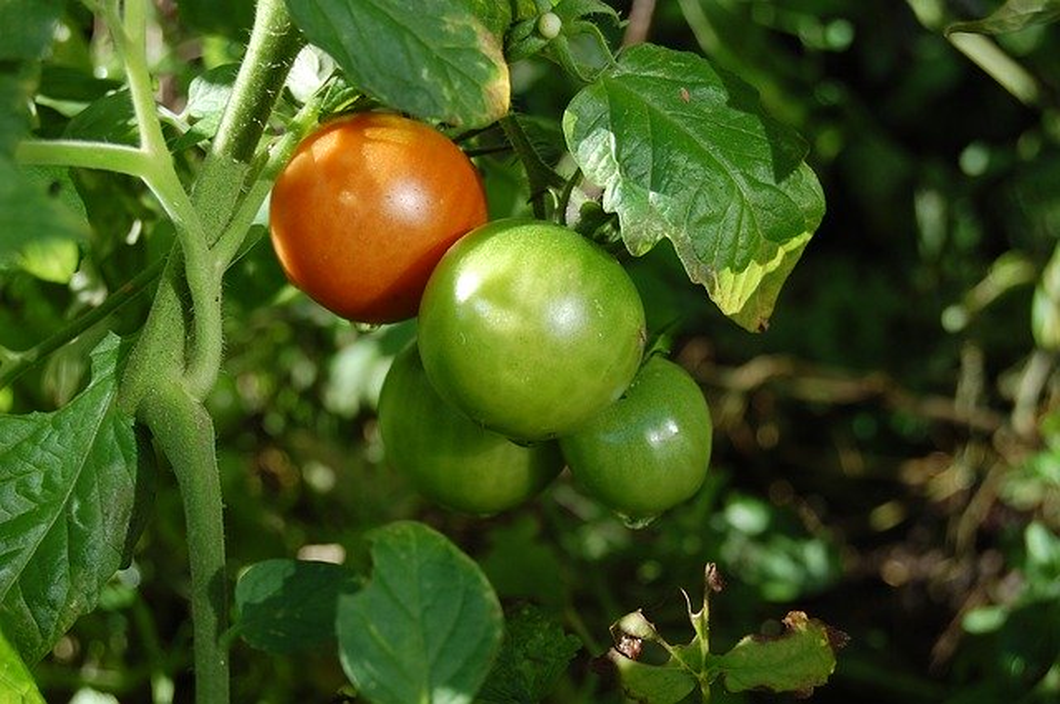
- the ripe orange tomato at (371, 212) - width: 5.8cm
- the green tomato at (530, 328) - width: 5.9cm
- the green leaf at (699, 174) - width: 5.0cm
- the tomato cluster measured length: 14.2cm
